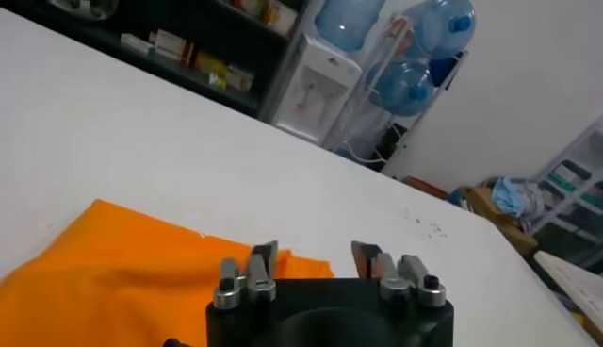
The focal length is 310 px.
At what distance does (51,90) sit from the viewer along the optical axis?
418mm

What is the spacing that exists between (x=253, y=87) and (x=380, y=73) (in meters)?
0.71

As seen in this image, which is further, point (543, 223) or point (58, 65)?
point (543, 223)

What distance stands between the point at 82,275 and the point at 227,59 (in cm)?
165.4

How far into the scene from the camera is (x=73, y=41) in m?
0.55

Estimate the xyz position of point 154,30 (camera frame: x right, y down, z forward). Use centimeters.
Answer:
(-75.4, -73.4, 154.8)

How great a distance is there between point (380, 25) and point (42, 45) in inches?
62.31

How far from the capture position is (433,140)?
2124 mm

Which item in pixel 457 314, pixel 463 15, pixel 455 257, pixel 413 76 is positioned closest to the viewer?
pixel 457 314

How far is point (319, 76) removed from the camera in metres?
1.46

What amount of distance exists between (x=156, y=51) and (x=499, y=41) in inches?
75.10

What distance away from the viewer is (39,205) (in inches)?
11.07

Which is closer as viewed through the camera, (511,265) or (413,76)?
(511,265)

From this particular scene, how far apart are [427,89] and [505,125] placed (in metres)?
1.02

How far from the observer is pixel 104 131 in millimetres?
402

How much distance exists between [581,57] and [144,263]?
2.56 metres

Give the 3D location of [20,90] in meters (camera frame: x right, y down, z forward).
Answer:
(-0.360, -0.108, 0.389)

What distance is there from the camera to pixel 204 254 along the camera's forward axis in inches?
12.43

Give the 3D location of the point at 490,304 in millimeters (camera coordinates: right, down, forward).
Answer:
(310, 212, 510)

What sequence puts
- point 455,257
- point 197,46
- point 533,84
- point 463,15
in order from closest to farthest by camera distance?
point 455,257 < point 463,15 < point 197,46 < point 533,84

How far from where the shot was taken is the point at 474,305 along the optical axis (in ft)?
1.59

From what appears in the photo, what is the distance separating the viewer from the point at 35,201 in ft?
0.93
